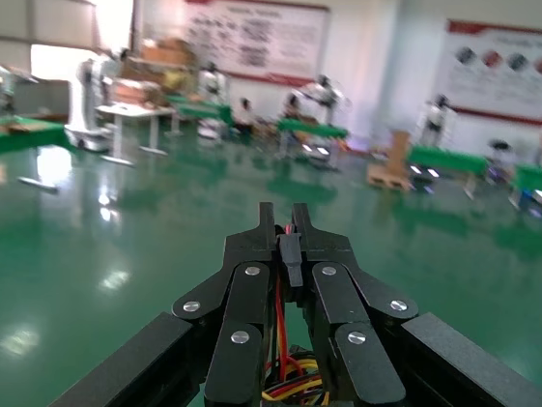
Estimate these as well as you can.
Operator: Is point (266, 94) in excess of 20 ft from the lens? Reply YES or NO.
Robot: YES.
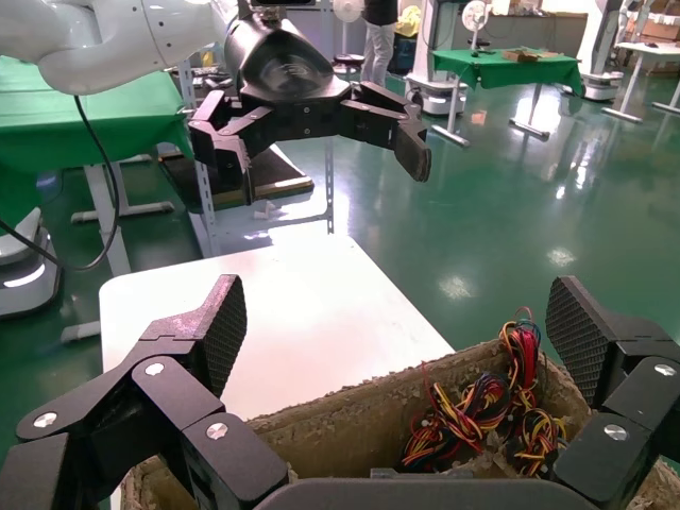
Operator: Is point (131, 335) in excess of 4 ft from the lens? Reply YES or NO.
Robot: NO.
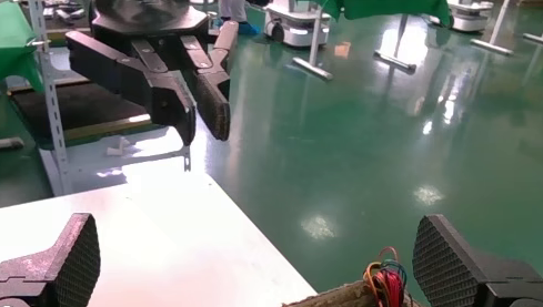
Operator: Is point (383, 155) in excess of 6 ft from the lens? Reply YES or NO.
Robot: YES.
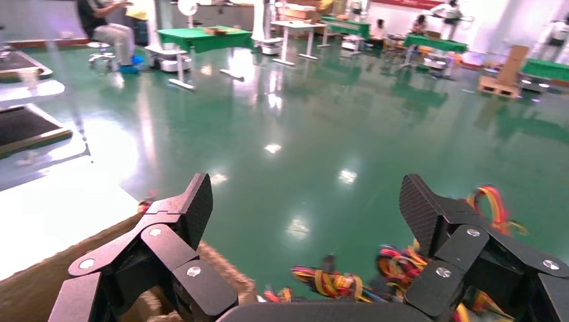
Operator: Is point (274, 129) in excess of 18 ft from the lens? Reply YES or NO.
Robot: NO.
